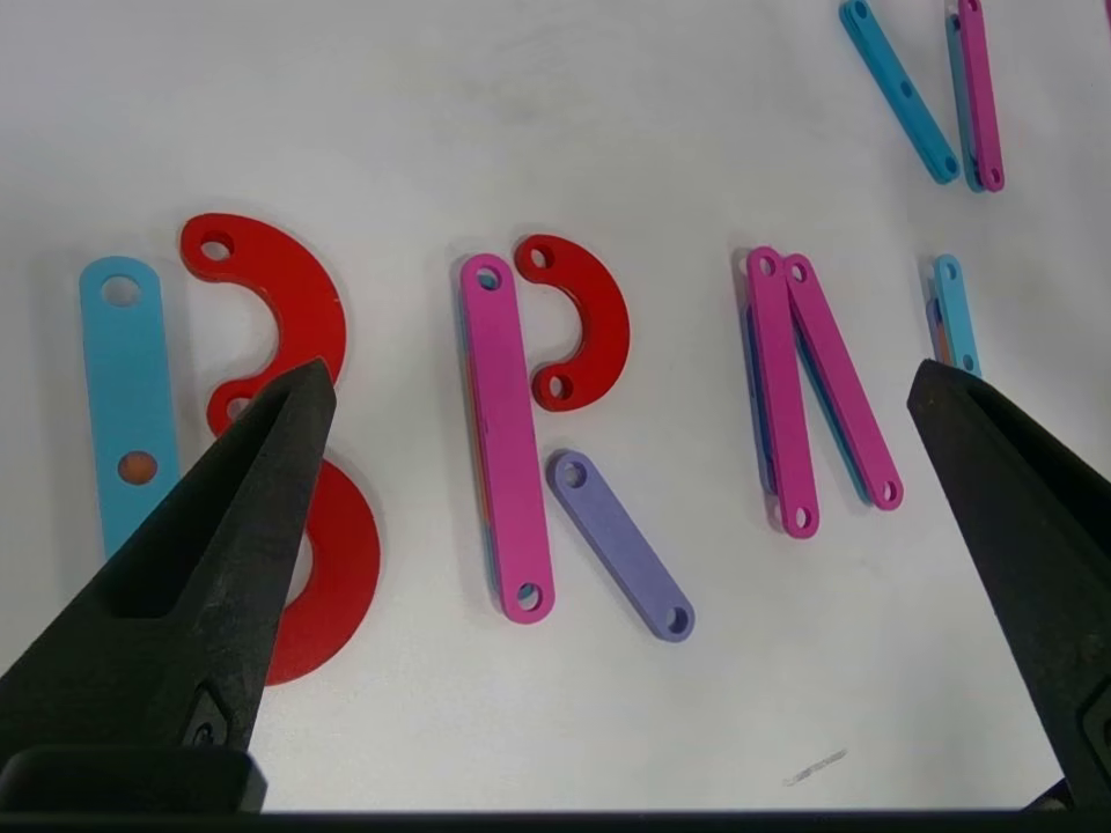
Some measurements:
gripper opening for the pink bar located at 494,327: 0.02 metres
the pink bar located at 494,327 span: 0.13 metres
